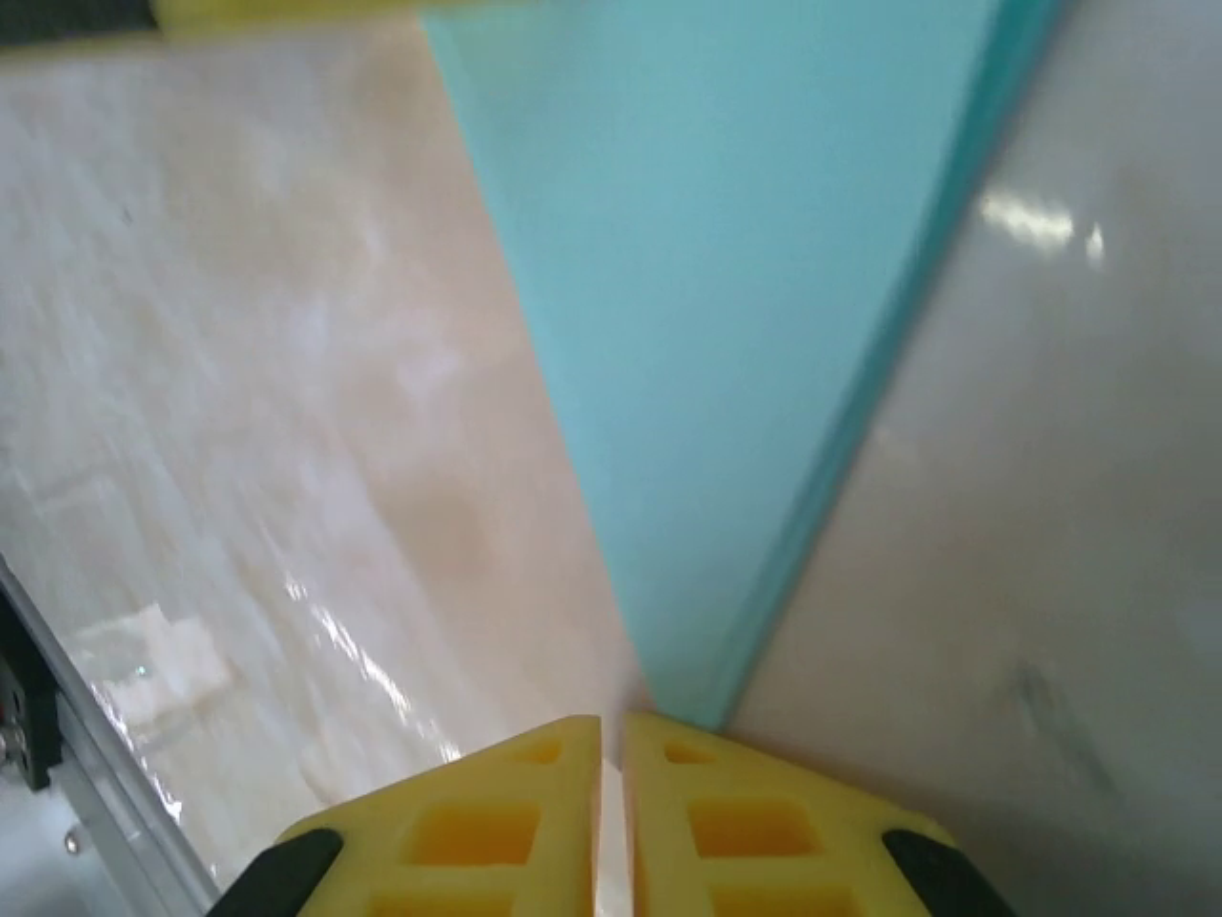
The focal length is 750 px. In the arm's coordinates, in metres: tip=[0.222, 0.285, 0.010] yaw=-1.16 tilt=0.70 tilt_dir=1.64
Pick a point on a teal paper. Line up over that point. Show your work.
Teal paper: pixel (728, 182)
Going straight down, the gripper lands at: (618, 748)
Error right in the picture ≈ 0.014 m
Error up in the picture ≈ 0.066 m
Picture right, in the arm's axes = (cos(yaw), sin(yaw)) = (cos(-1.16), sin(-1.16)) = (0.399, -0.917)
Picture up, in the arm's axes = (-sin(yaw), cos(yaw)) = (0.917, 0.399)
Move = error right · picture right + error up · picture up = 0.014 · (0.399, -0.917) + 0.066 · (0.917, 0.399) = (0.066, 0.013) m
Goal = tip + move = (0.222, 0.285) + (0.066, 0.013) = (0.288, 0.298) m
Distance to move = √(0.066² + 0.013²) = 0.067 m
Already lined up (within 0.02 m)? 0.067 ≥ 0.02, so no
